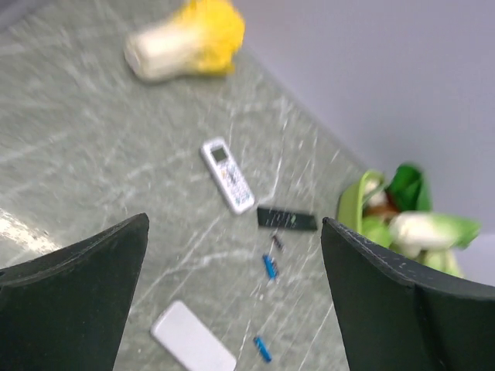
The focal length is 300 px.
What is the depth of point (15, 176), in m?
0.351
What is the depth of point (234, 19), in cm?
51.6
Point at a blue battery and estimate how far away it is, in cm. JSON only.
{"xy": [258, 342], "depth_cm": 47.9}
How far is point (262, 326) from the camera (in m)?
0.496
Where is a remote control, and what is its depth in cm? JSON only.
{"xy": [227, 175], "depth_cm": 51.7}
